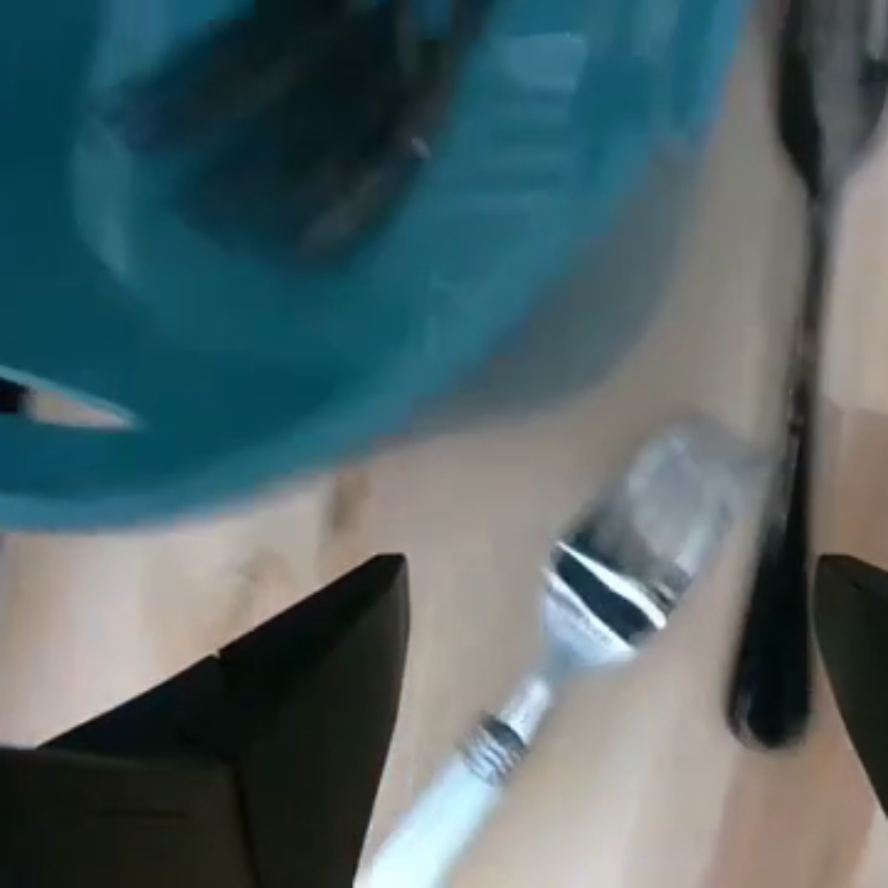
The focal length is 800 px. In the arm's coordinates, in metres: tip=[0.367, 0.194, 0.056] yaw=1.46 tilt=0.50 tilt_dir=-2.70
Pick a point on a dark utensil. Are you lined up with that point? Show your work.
Dark utensil: pixel (797, 393)
Spot straight below the gripper: (664, 565)
Offset right in the image ≈ 0.026 m
Offset up in the image ≈ 0.034 m
Image right, in the arm's axes = (cos(yaw), sin(yaw)) = (cos(1.46), sin(1.46)) = (0.111, 0.994)
Image up, in the arm's axes = (-sin(yaw), cos(yaw)) = (-0.994, 0.111)
Move = offset right · image right + offset up · image up = 0.026 · (0.111, 0.994) + 0.034 · (-0.994, 0.111) = (-0.031, 0.030) m
Target = tip + move = (0.367, 0.194) + (-0.031, 0.030) = (0.336, 0.224) m
Length of the move = √((-0.031)² + 0.030²) = 0.043 m
Lined up (within 0.02 m)? 0.043 ≥ 0.02, so no
